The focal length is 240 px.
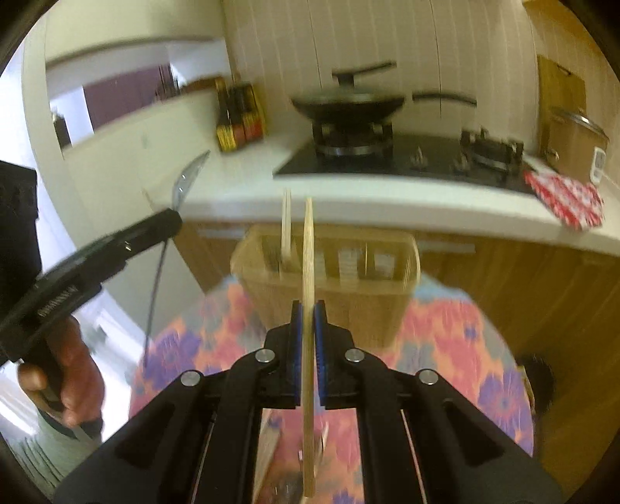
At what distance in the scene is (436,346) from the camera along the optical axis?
0.901 ft

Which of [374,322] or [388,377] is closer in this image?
[388,377]

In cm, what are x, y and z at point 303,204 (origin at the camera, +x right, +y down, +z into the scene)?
(-1.0, -8.3, 41.5)

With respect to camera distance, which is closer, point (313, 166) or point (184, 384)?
point (184, 384)

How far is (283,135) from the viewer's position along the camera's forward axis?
0.844m

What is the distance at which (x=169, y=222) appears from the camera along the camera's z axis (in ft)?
0.438

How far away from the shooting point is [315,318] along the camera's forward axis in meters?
0.109

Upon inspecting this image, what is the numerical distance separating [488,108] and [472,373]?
0.911 m

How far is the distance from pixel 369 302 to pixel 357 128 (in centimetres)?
53.0

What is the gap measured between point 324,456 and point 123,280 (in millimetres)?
589

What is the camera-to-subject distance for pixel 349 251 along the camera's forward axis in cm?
27.0

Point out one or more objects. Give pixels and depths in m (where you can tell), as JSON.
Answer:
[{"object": "floral table", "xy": [457, 341], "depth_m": 0.271}, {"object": "clear spoon", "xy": [186, 178]}, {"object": "utensil basket", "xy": [333, 264], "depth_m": 0.291}, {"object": "thinner wooden stick", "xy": [286, 229], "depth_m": 0.265}, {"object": "flat wooden stick", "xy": [309, 271]}]

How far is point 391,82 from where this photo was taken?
66.2 centimetres

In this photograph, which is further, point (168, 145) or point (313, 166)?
point (168, 145)

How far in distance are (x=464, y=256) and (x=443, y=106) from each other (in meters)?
0.631

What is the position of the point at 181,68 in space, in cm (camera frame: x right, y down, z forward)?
(-59.7, -86.2, 74.4)

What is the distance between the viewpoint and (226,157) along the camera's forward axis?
2.352ft

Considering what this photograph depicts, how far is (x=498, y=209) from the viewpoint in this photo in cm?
30.7
